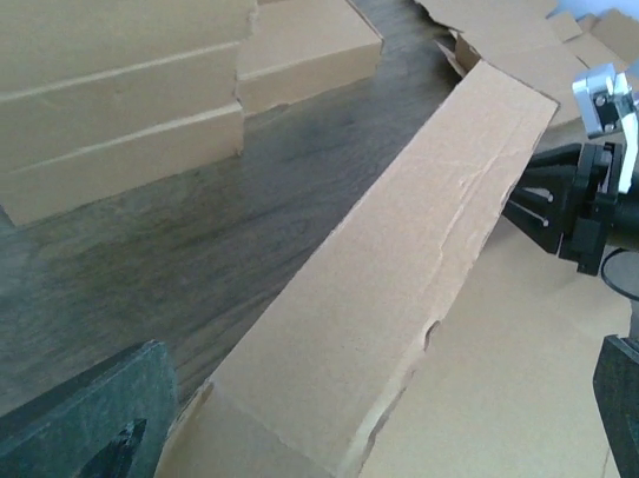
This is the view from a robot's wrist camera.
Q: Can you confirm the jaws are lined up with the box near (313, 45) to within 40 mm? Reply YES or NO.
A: NO
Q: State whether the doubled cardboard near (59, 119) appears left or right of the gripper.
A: left
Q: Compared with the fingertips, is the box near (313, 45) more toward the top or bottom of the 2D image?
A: top
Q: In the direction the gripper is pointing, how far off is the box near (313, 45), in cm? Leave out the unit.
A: 42.4
